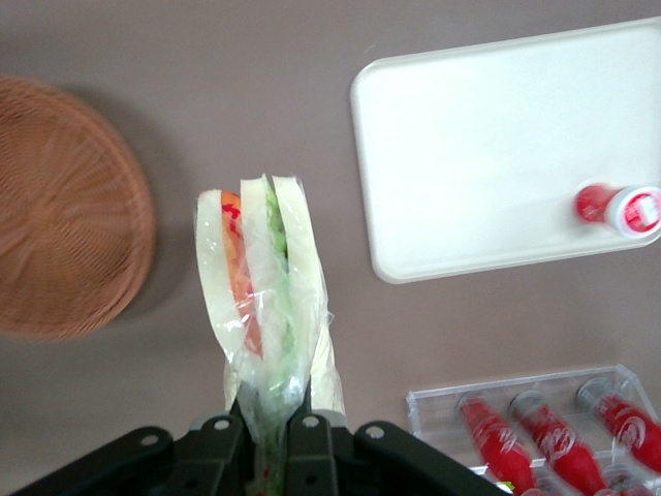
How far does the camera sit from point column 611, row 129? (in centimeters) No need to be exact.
I'd say 48cm.
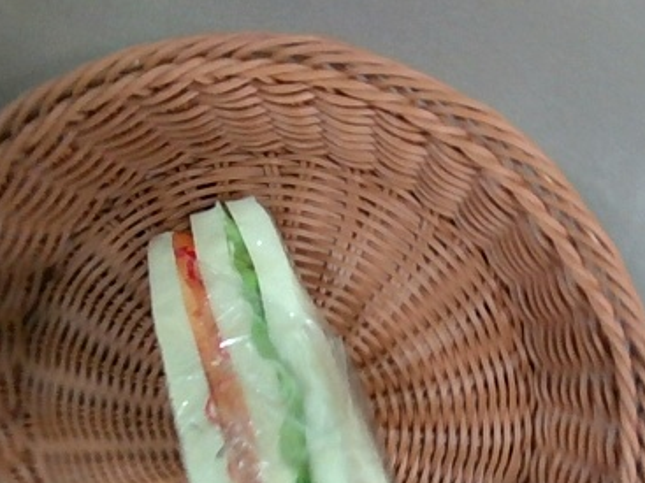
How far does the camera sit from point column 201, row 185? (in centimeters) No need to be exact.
I'd say 28cm.
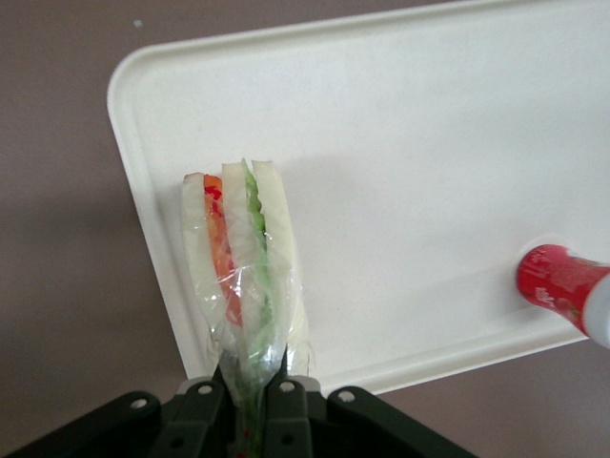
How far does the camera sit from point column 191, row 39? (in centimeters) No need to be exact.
I'd say 22cm.
